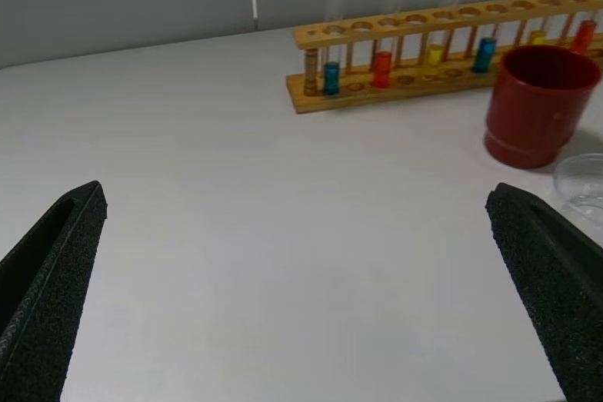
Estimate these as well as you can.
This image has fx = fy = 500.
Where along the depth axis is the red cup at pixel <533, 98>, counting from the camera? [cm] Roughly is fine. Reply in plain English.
The camera is separated from the red cup at pixel <533, 98> by 42 centimetres.

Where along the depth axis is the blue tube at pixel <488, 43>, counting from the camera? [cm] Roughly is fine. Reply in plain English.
The camera is separated from the blue tube at pixel <488, 43> by 56 centimetres.

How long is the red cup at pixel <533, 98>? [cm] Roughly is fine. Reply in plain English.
From one end to the other, the red cup at pixel <533, 98> is roughly 11 centimetres.

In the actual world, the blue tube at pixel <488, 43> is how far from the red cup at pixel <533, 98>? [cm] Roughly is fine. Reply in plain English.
The Euclidean distance from the blue tube at pixel <488, 43> to the red cup at pixel <533, 98> measures 17 centimetres.

